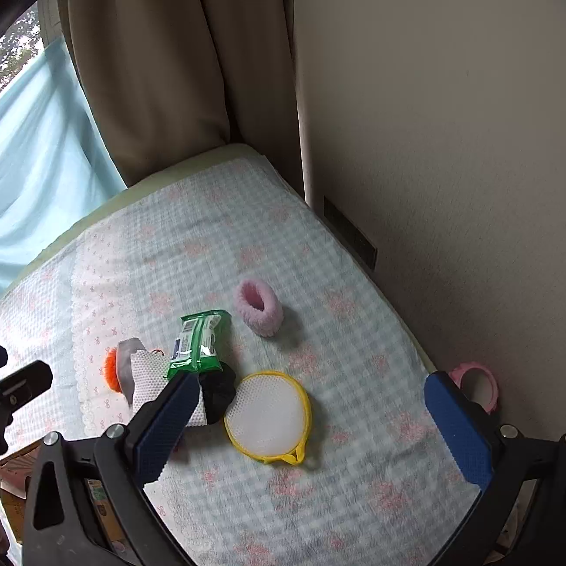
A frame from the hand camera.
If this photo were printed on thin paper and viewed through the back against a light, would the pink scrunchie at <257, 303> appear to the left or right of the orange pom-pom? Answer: left
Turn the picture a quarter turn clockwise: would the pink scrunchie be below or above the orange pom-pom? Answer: below
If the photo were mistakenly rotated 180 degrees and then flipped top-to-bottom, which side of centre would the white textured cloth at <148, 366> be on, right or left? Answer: right
